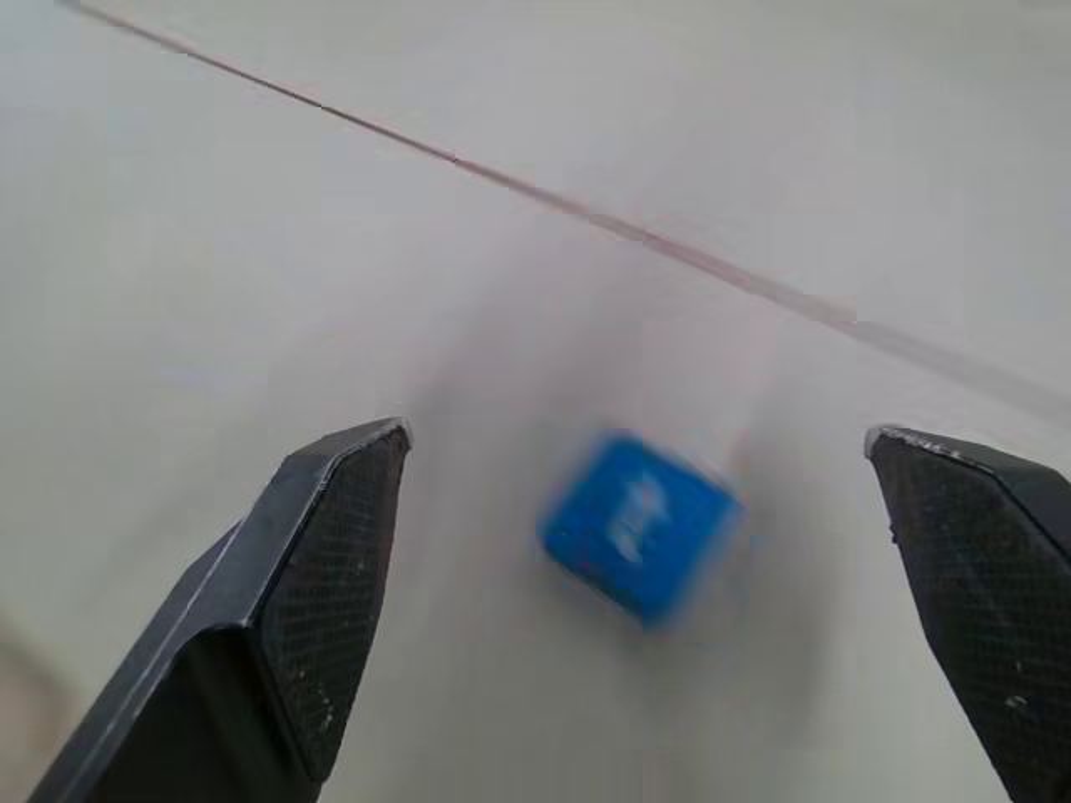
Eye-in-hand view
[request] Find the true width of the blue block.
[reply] ~2.7 centimetres
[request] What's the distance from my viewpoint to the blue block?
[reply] ~12.2 centimetres
